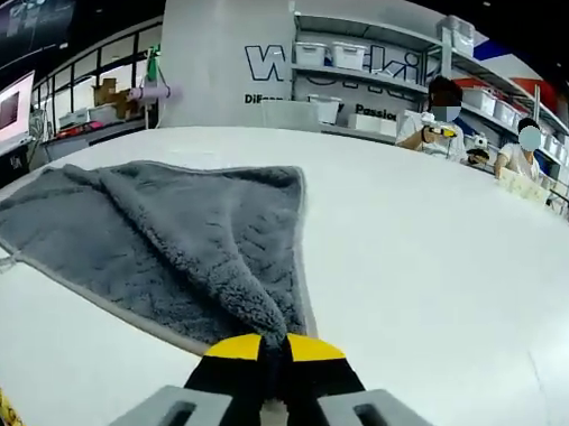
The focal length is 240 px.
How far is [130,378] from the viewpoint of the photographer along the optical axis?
0.087 metres

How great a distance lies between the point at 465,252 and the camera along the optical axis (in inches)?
8.64

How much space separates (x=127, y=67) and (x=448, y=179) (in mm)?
4422

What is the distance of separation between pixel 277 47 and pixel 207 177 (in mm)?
2551

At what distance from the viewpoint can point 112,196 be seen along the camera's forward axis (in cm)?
24.7

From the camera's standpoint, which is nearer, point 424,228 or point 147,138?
point 424,228

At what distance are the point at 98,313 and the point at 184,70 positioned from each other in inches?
119.01

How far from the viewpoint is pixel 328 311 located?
0.152 metres

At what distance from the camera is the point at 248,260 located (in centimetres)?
17.1

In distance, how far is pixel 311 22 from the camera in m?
1.731

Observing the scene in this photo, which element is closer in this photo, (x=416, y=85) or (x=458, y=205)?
(x=458, y=205)

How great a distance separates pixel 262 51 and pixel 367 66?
3.814 ft

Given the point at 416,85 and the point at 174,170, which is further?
the point at 416,85

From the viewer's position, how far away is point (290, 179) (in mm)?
321

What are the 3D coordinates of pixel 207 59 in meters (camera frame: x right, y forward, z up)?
(-0.885, 2.243, 1.808)

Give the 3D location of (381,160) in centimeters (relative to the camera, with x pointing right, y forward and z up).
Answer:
(25.6, 58.1, 13.9)

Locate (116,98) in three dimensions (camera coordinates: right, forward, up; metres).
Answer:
(-1.987, 2.047, 1.402)

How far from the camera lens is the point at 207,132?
82.2 centimetres

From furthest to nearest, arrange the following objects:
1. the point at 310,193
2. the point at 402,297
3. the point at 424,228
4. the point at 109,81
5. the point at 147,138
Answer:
the point at 109,81 > the point at 147,138 > the point at 310,193 > the point at 424,228 > the point at 402,297

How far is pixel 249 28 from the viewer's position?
2065 millimetres

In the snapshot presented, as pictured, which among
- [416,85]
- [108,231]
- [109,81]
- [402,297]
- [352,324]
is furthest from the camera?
[109,81]

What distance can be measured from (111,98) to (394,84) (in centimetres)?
309.7

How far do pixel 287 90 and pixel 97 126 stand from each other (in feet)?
6.951
